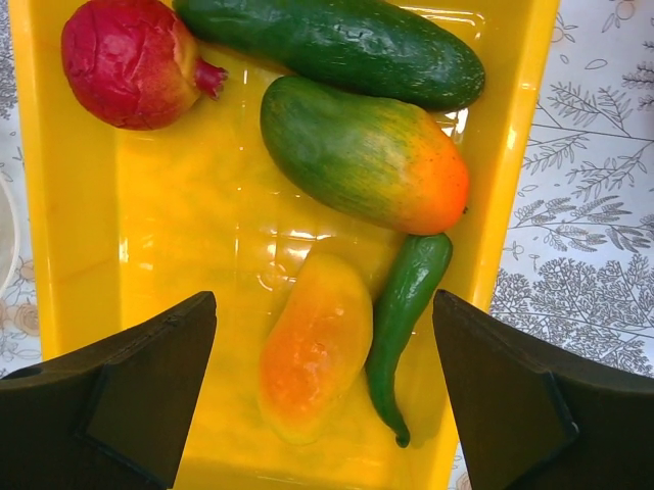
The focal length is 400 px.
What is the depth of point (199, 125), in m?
0.250
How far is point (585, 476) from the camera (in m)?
0.066
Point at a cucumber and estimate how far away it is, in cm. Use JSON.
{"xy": [375, 48], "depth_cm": 19.2}
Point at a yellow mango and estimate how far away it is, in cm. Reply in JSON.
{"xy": [319, 341], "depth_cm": 22.1}
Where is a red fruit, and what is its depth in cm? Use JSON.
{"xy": [137, 71], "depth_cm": 18.6}
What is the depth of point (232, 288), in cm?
27.7
